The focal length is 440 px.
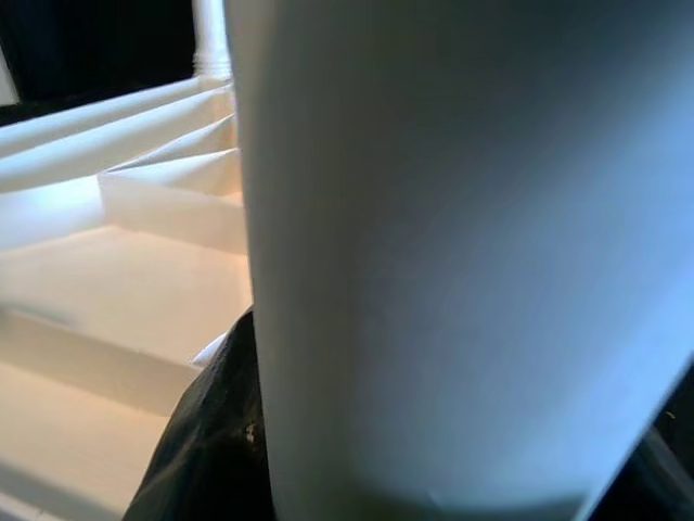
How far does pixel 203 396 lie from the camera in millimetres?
61

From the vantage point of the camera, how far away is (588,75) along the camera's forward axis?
3.7cm

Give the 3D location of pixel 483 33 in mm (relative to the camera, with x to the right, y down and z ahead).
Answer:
(12, -19, 38)

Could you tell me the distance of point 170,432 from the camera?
6.0 cm

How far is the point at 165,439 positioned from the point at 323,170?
4.8 centimetres

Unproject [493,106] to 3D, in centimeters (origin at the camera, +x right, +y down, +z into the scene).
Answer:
(1.3, -1.3, 3.9)

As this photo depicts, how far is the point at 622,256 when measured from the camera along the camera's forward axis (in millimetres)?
46

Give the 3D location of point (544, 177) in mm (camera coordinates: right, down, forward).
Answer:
(19, -8, 43)

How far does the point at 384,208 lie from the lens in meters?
0.04

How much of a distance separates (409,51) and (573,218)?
2.3cm

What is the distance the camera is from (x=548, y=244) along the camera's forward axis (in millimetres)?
46

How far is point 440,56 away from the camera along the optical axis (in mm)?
39

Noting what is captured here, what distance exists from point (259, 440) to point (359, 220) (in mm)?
34

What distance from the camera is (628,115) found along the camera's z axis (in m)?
0.04

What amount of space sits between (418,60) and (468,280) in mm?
23

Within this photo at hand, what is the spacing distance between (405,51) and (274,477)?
57 millimetres

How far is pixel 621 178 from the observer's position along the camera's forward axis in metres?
0.04
